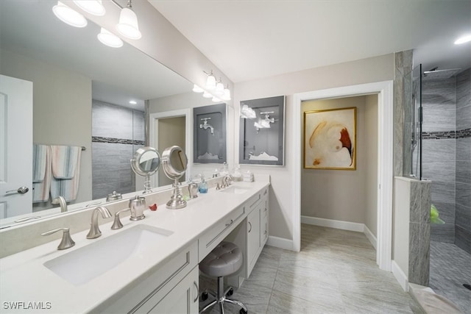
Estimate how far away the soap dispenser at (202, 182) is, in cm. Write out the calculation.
Endpoints: (203, 174), (203, 193)
True span ≈ 20.4 cm
Span in the image = 193 − 174 = 19 px
Focal length ≈ 170 px
Depth = focal length × true span ÷ span in the image = 170 × 20.4 ÷ 19 = 182.5 cm
